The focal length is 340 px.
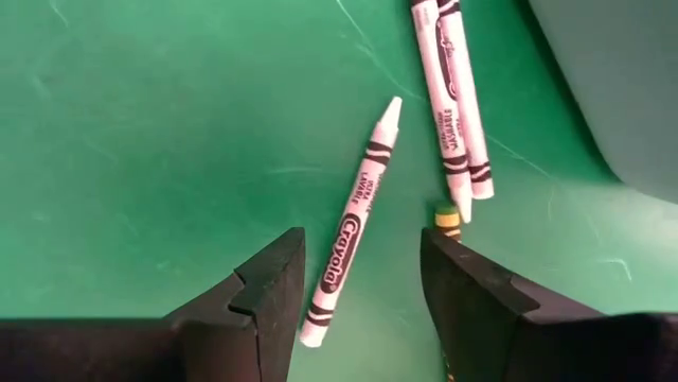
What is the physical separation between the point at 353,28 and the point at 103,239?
10.8 centimetres

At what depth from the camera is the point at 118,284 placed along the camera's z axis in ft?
0.368

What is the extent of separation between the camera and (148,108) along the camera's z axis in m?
0.108

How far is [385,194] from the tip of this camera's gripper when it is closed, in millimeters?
27

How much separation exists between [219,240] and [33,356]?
8.5 cm

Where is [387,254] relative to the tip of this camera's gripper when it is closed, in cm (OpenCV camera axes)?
(0.9, 0.6, 2.3)

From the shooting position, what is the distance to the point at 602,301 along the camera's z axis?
16.0 centimetres

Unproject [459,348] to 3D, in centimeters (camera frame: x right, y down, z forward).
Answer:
(3.0, 3.8, 8.2)

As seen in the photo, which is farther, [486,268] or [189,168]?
[189,168]

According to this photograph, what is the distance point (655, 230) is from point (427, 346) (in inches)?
4.90

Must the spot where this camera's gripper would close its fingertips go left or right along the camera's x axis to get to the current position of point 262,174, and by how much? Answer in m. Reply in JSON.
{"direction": "left", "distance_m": 0.036}

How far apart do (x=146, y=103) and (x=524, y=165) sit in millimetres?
143

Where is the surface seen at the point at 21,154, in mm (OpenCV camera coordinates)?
(-94, -11, 102)

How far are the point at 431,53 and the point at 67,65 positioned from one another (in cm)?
11.6

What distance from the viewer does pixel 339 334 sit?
132 millimetres

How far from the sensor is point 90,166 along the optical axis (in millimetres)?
106

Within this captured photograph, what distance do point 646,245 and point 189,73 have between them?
211mm

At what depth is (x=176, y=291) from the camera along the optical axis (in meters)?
0.117

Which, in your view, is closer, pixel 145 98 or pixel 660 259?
pixel 145 98

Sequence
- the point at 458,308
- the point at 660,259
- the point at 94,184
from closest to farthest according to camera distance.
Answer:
the point at 458,308 < the point at 94,184 < the point at 660,259

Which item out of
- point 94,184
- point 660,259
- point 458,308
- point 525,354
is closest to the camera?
point 525,354

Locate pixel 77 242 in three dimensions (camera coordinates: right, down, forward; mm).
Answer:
(-82, 17, 108)

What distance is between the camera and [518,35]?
0.439 ft

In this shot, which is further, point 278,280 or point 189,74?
point 189,74

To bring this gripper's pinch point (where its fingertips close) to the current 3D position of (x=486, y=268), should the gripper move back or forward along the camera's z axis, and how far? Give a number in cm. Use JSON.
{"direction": "back", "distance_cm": 3.1}

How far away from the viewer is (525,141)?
0.460 ft

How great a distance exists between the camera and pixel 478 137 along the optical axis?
126mm
